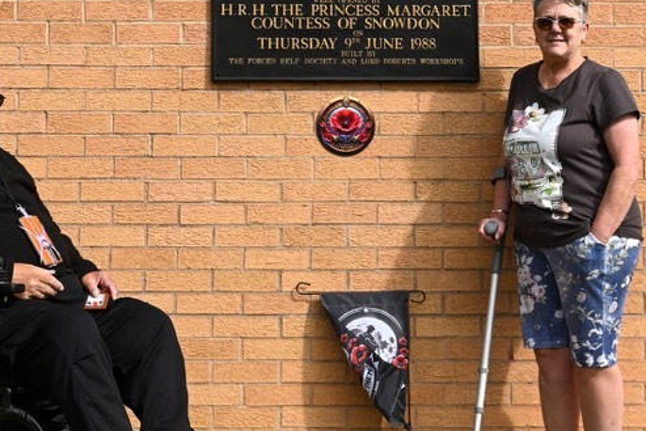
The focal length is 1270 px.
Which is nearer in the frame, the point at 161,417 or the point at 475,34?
the point at 161,417

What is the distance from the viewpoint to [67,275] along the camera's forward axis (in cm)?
477

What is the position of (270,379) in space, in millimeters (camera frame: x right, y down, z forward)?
(-229, 716, 5523)

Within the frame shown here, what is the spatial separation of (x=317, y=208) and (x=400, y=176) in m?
0.39

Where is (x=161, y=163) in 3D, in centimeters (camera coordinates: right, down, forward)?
(-71, -23, 553)

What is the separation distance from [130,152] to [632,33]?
227cm

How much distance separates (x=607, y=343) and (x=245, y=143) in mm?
1749

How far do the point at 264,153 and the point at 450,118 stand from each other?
835 mm

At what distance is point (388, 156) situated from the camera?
5.61 meters

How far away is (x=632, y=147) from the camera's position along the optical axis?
5156 mm

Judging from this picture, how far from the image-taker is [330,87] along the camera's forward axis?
5.60 metres

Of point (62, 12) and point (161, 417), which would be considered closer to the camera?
point (161, 417)

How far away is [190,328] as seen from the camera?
550 centimetres

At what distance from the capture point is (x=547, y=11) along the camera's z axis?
5269 millimetres

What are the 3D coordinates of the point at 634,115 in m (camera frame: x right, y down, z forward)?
(1.26, -0.40, 5.20)

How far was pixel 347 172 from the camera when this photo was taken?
5598mm

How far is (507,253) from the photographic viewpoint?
5.64 metres

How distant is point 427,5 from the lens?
564 centimetres

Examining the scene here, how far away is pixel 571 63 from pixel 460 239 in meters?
0.89

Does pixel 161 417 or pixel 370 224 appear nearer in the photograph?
pixel 161 417

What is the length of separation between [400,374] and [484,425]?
462 millimetres
